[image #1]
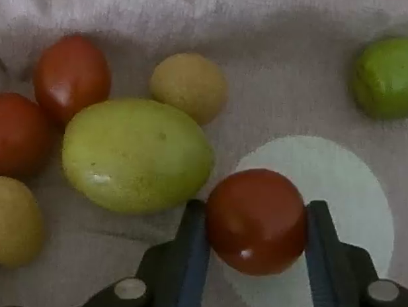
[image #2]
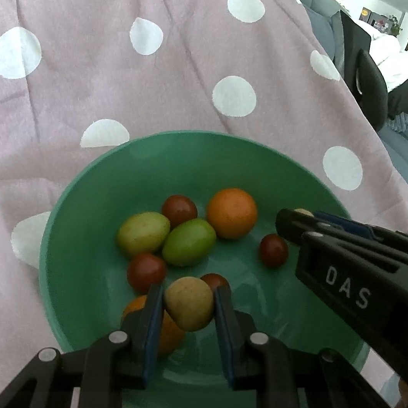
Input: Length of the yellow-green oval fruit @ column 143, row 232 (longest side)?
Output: 1.7 inches
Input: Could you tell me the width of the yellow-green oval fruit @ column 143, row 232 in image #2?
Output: 1.2 inches
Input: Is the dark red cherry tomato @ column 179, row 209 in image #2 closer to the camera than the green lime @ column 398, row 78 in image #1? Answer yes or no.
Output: no
